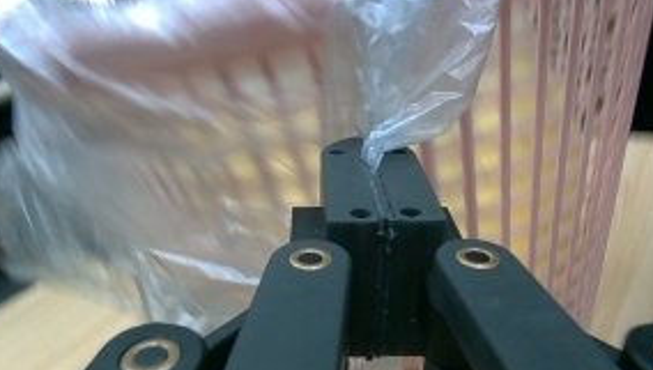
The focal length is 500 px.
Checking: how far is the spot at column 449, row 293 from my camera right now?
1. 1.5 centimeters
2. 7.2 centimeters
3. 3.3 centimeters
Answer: 2
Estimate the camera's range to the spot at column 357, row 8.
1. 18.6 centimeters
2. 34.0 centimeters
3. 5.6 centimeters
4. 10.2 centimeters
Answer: 4
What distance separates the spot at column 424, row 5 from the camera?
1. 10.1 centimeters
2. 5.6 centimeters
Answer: 1
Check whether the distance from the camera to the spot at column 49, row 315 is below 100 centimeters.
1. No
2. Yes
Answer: 2
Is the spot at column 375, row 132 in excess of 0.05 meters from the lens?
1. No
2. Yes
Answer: 2
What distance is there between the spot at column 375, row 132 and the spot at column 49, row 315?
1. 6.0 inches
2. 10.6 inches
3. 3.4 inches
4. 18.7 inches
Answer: 4
